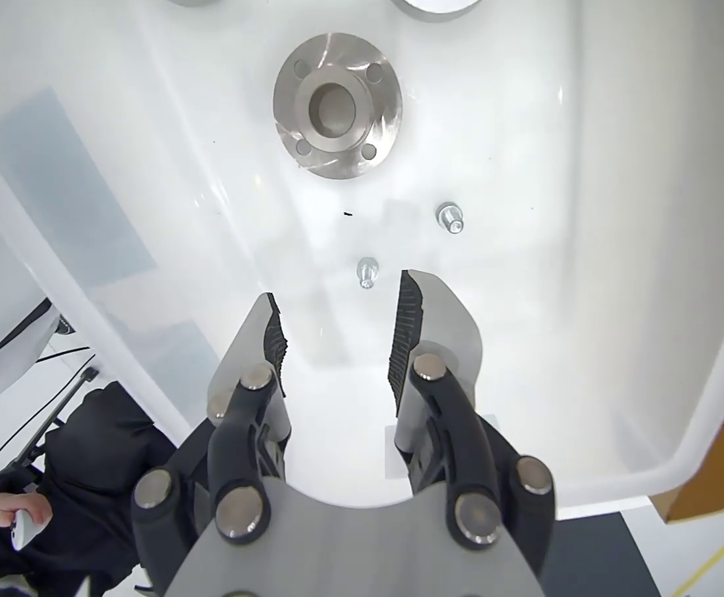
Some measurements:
point x=289, y=310 depth estimate (millimetres):
202
depth reading for point x=594, y=161 (millimetres):
146
d_depth(point x=199, y=255, point x=526, y=52) (millimetres):
58
lens-to-point x=624, y=499 distance (millimetres):
122
point x=594, y=161 to point x=624, y=499 straight line (millimetres):
152
point x=277, y=297 camera distance (millimetres):
198
point x=404, y=29 depth value (millimetres):
124
real distance point x=526, y=52 to point x=199, y=255 (millimetres):
192
